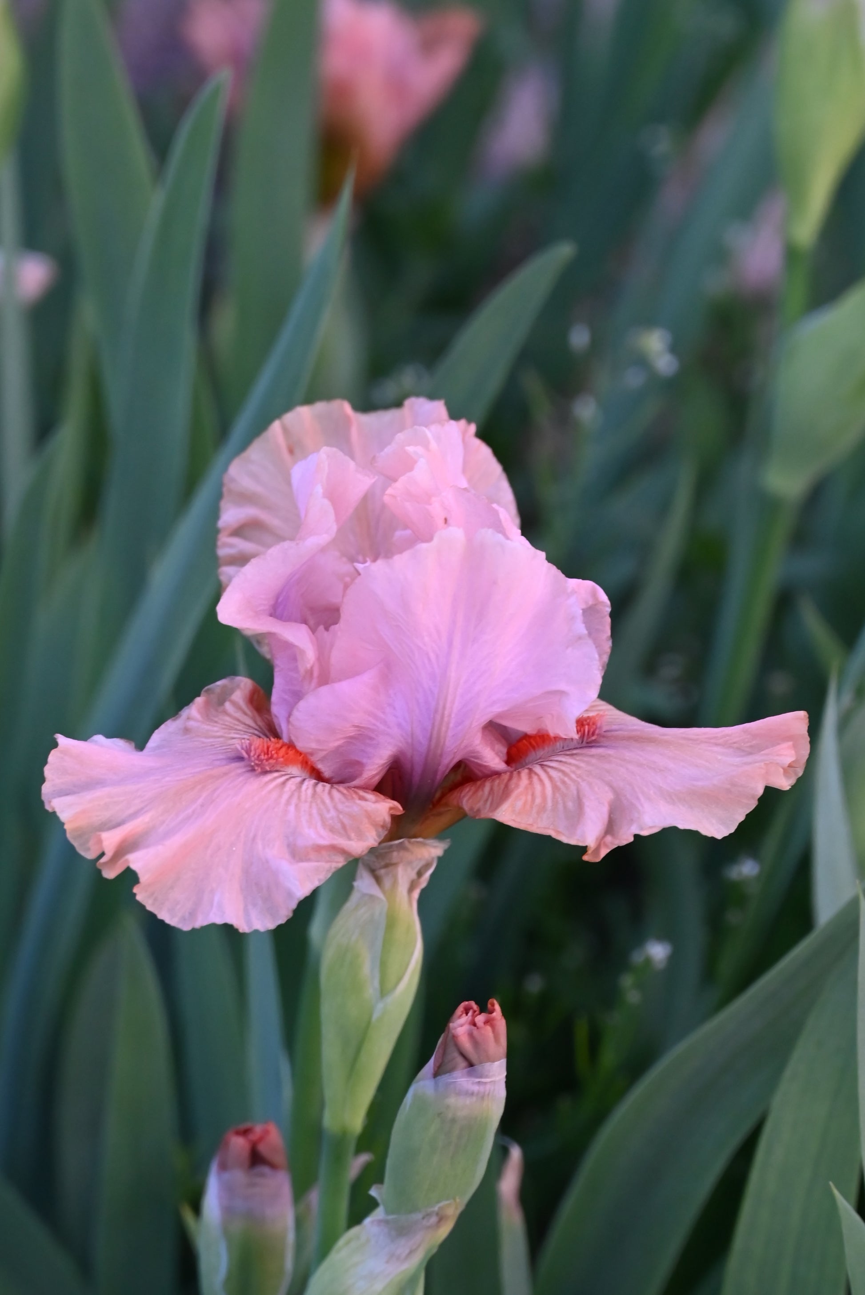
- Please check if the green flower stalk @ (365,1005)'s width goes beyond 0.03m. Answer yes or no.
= No.
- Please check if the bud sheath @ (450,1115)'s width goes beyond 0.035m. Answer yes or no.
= No.
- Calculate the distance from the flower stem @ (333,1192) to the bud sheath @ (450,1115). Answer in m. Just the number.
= 0.037
